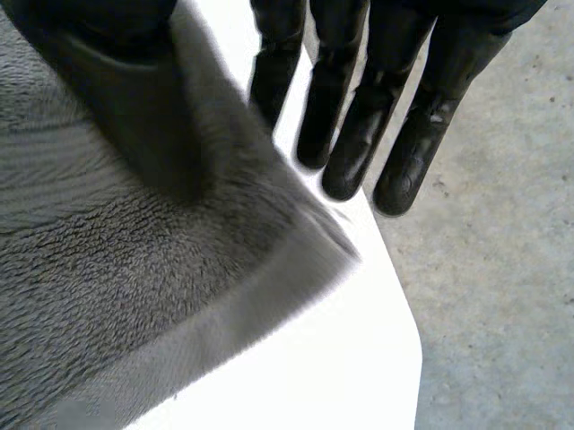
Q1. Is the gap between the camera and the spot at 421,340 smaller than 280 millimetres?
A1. no

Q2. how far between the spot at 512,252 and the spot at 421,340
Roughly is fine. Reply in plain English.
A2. The segment joining the spot at 512,252 and the spot at 421,340 has a length of 200 millimetres.

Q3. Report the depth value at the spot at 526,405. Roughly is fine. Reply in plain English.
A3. From the lens, the spot at 526,405 is about 524 millimetres away.

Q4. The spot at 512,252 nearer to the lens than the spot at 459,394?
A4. yes

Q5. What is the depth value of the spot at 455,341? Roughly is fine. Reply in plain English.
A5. Seen from the camera, the spot at 455,341 lies at a depth of 547 millimetres.

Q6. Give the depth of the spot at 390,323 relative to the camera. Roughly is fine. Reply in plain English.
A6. From the viewpoint of this photo, the spot at 390,323 is 457 millimetres away.

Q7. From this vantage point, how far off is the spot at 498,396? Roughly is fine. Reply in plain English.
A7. The z-distance from the camera to the spot at 498,396 is 539 millimetres.

